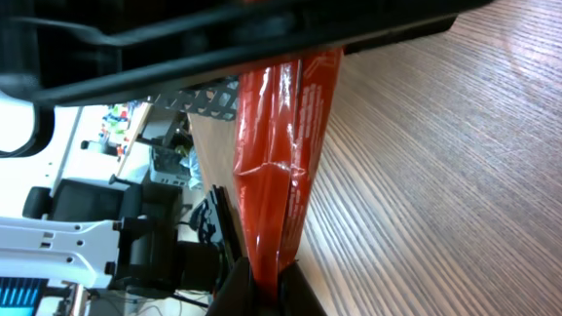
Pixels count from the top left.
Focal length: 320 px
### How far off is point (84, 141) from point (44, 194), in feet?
As the crow flies, point (44, 194) to point (84, 141) is 2.6 feet.

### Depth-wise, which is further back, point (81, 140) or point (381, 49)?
Of point (81, 140) and point (381, 49), the one farther from the camera is point (81, 140).

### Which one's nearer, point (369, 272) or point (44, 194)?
When point (369, 272) and point (44, 194) are compared by distance to the camera, the closer is point (369, 272).

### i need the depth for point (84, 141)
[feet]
The distance from the camera to point (84, 141) comes out to 7.7 feet.

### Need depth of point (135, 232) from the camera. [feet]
The distance from the camera to point (135, 232) comes out to 1.2 feet.

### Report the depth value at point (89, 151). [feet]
Judging by eye, point (89, 151) is 8.2 feet from the camera.

